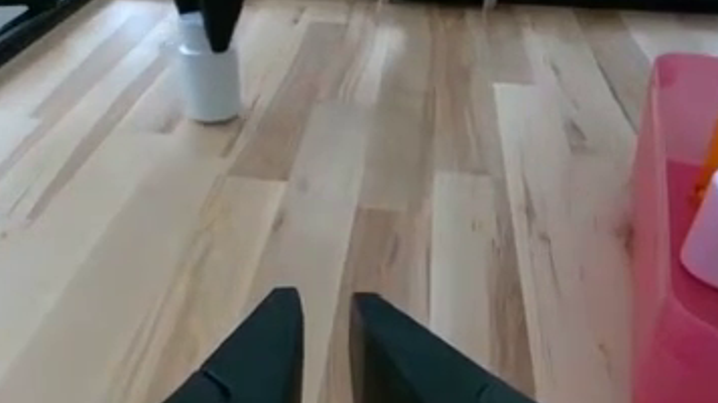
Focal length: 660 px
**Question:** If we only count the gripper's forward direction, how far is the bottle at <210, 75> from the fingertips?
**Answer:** The bottle at <210, 75> is 35.9 centimetres ahead.

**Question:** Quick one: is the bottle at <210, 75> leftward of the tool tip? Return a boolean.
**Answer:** True

